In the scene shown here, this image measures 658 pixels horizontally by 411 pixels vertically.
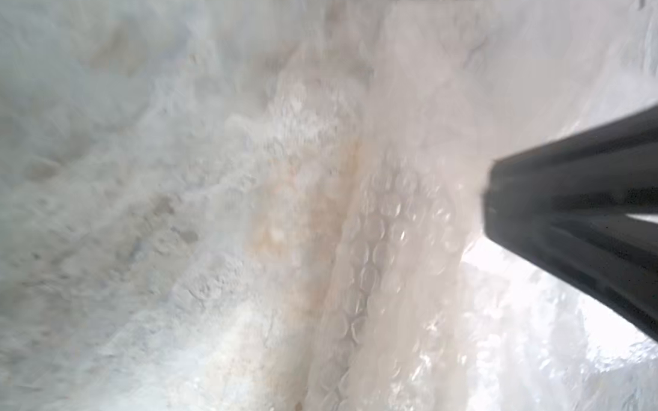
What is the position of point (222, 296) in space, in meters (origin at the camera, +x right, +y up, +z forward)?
(-0.037, -0.031, 0.157)

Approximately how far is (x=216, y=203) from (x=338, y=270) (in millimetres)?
58

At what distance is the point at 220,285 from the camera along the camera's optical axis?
0.516 ft

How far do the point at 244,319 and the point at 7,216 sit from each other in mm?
74

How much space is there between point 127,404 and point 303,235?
0.076 metres

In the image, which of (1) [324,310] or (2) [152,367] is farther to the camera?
(1) [324,310]

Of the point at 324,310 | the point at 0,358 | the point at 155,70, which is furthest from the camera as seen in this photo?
the point at 324,310

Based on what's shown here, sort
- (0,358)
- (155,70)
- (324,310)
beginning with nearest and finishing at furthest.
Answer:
(0,358), (155,70), (324,310)

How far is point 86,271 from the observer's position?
0.456 feet

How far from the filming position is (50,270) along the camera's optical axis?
135 millimetres

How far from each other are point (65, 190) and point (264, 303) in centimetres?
7.2

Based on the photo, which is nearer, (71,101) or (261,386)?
(71,101)

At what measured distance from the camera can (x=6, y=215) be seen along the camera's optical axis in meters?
0.131

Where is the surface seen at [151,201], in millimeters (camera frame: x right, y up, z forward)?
(-57, 1, 148)

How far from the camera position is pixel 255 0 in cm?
16.8

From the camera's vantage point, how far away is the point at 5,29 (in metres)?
0.133

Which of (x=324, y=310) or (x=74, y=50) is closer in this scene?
(x=74, y=50)

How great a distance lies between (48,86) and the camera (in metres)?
0.137

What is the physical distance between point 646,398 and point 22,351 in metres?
0.458

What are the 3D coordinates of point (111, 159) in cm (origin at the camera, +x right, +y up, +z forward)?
(-6.7, 1.4, 14.3)

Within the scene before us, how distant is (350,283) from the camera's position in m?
0.181

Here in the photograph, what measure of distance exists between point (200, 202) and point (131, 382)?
0.057 metres

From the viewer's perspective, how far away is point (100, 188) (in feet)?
0.465
